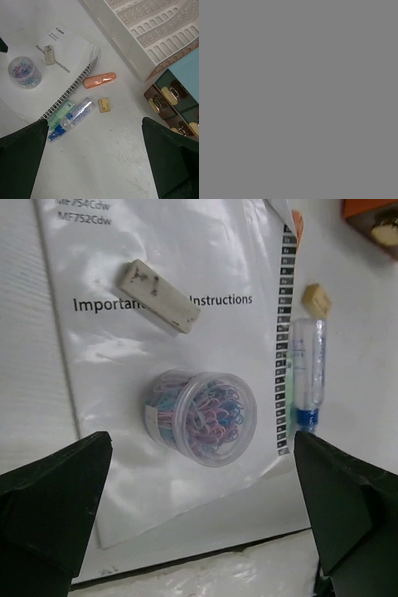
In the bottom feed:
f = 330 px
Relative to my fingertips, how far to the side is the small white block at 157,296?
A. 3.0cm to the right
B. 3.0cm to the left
B
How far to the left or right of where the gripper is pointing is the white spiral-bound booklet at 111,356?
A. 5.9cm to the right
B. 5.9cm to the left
B
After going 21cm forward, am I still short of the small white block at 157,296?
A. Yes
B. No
B
